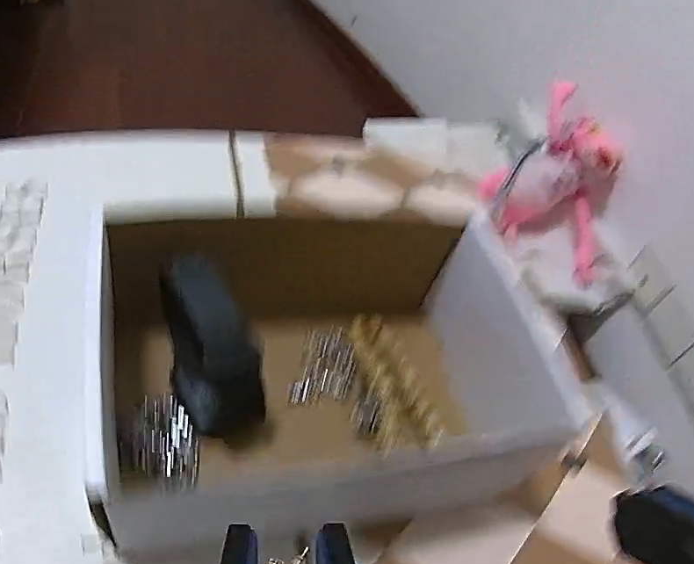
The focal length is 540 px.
Looking through the camera, point <336, 197> is about 36.5 cm away.
Comparing point <574, 57> with point <394, 513>, the nearer to the camera is point <394, 513>.
The distance separating point <147, 327> and point <648, 241> is roughly 78.3 cm.
The image puts point <147, 327> at a depth of 24.6 cm.
Point <293, 13> and point <538, 227> are 158.0 cm apart.
The image puts point <538, 227> at a depth of 89.1 cm.
